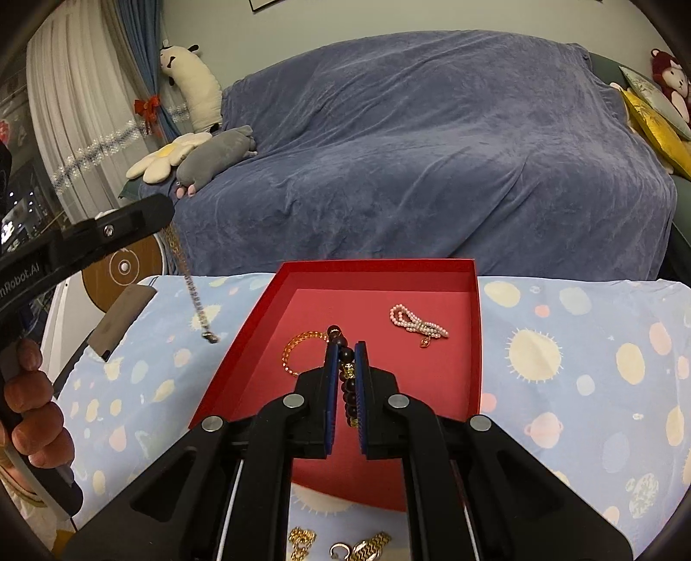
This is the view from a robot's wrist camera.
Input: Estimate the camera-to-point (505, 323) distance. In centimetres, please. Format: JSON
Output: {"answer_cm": 25.2}
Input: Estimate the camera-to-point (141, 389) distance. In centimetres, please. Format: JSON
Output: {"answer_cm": 29.1}
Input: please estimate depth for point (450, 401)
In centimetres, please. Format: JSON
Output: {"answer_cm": 20.5}
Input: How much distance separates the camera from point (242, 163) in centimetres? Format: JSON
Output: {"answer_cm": 108.6}
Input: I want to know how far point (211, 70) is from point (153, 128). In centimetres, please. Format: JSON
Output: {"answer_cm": 55.3}
